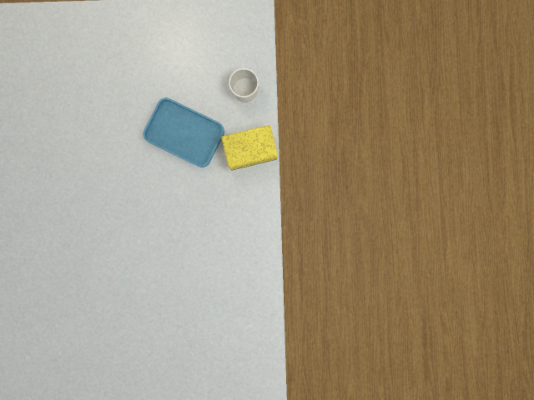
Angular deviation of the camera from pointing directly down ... 2 deg
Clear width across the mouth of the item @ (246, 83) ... 2.0 inches
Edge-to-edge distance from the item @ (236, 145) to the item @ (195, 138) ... 0.2 inches
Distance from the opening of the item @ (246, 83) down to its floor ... 1.5 inches
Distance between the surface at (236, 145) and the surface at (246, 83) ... 5.4 inches
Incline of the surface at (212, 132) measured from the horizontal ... 0 deg
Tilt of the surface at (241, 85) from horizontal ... 1 deg
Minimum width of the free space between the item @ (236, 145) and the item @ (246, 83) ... 2.4 inches
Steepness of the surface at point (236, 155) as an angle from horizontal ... 0 deg
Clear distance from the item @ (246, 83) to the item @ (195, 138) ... 2.3 inches
